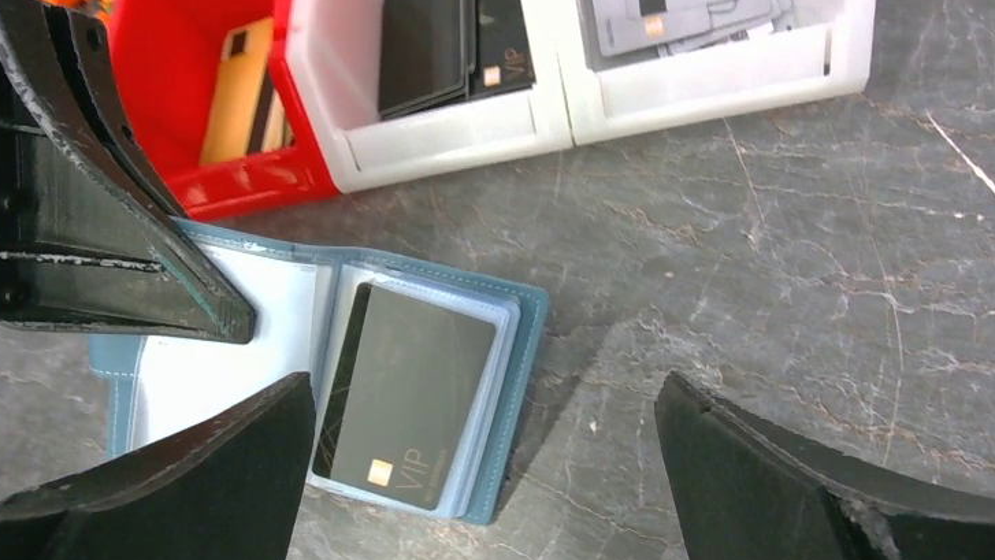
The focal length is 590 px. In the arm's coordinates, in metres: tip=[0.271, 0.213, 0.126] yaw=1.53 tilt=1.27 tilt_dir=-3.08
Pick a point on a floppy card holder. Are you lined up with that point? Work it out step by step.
Floppy card holder: at (177, 379)
Where the gripper would land if lowered vertically: (566, 448)
Error right in the image: about -0.120 m
Error up in the image: about 0.014 m
Image right, in the arm's axes = (cos(yaw), sin(yaw)) = (cos(1.53), sin(1.53)) = (0.041, 0.999)
Image up, in the arm's axes = (-sin(yaw), cos(yaw)) = (-0.999, 0.041)
Move = error right * image right + error up * image up = -0.120 * (0.041, 0.999) + 0.014 * (-0.999, 0.041) = (-0.019, -0.119) m
Goal = tip + move = (0.271, 0.213) + (-0.019, -0.119) = (0.252, 0.094) m
Length of the move = sqrt((-0.019)^2 + (-0.119)^2) = 0.121 m
Lined up (within 0.02 m)? 0.121 >= 0.02, so no
